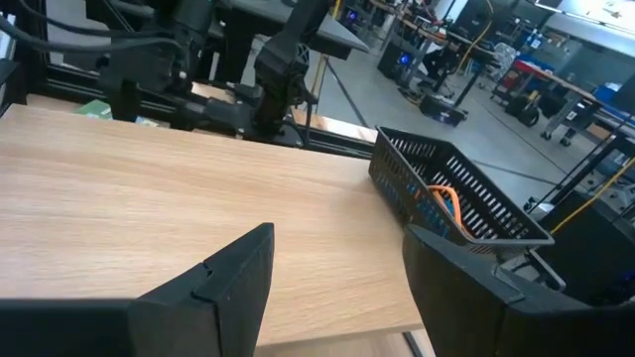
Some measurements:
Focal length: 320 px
The distance between the camera and pixel (x=511, y=102) comes out to five hundred eight centimetres.
Comparing how far pixel (x=510, y=132) and pixel (x=414, y=201) are from the camera, the farther is pixel (x=510, y=132).
The depth of pixel (x=421, y=45) is four hundred fifty-four centimetres.
Of pixel (x=567, y=139) and pixel (x=517, y=287), the one nearer the lens is pixel (x=517, y=287).
Pixel (x=280, y=328) has a depth from the camera of eighteen centimetres.
Measured in 3D, the distance from pixel (x=280, y=328) to pixel (x=567, y=139) is six hundred twelve centimetres.
Pixel (x=517, y=287) and pixel (x=510, y=132) sit about five hundred seventy-eight centimetres from each other.
